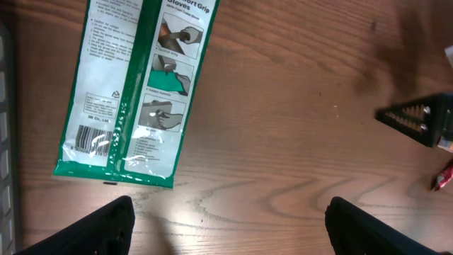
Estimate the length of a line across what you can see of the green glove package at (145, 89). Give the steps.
Physical size ≈ 13.1 cm
Edge pixels: (75, 75), (191, 99)
Size in the image = sqrt((191 - 75)^2 + (99 - 75)^2) = 118 px
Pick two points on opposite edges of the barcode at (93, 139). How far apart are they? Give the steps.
Physical size ≈ 3.1 cm
Edge pixels: (90, 153), (96, 128)
Size in the image = sqrt((96 - 90)^2 + (153 - 128)^2) = 26 px
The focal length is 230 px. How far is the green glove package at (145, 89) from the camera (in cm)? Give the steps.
Depth = focal length * physical size / size in the image = 230 * 13.1 / 118 = 25.5 cm
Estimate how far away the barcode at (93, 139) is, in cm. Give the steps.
Depth = focal length * physical size / size in the image = 230 * 3.1 / 26 = 27.4 cm
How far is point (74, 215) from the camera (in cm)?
29.1
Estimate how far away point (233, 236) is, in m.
0.369
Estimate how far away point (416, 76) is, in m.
0.417
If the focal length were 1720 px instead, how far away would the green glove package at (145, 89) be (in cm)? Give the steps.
Depth = focal length * physical size / size in the image = 1720 * 13.1 / 118 = 190.9 cm
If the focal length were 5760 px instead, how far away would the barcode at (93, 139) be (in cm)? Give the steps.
Depth = focal length * physical size / size in the image = 5760 * 3.1 / 26 = 686.8 cm
